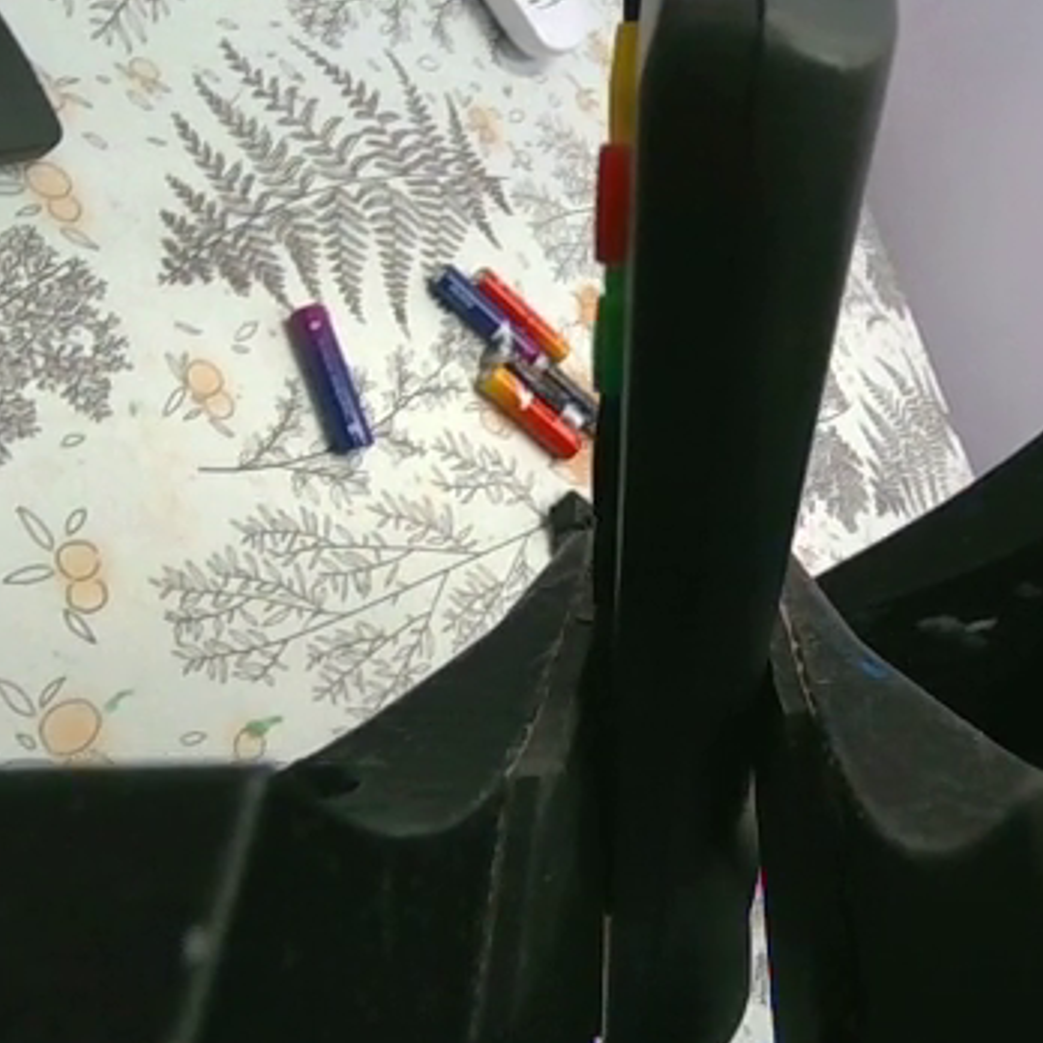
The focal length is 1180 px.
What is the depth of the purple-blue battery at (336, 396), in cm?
33.3
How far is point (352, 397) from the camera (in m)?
0.330
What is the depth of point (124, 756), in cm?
25.2
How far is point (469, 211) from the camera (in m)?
0.415
